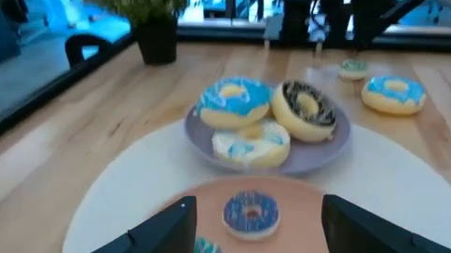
Distance-wise, which is closer to the fingertips: the dark blue sprinkled donut seen at (252, 214) or the small white donut seen at (253, 146)? Answer in a sentence. -> If you compare the dark blue sprinkled donut seen at (252, 214) and the small white donut seen at (253, 146), the one nearest the gripper jaws is the dark blue sprinkled donut.
